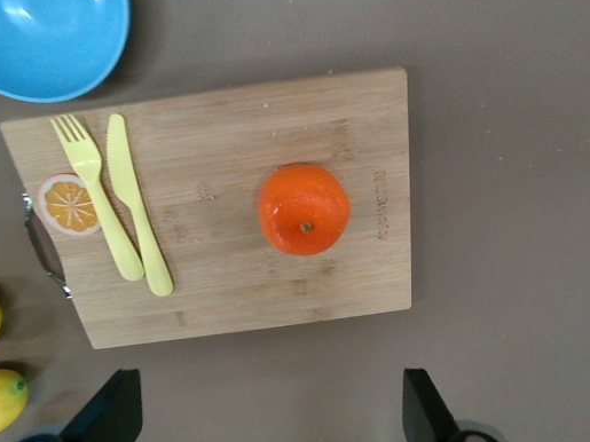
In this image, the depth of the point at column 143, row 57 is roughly 13.7 inches.
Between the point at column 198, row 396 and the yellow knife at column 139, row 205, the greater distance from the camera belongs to the point at column 198, row 396.
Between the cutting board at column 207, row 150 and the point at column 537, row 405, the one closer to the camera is the cutting board at column 207, row 150.
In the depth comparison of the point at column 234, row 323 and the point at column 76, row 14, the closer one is the point at column 76, row 14.
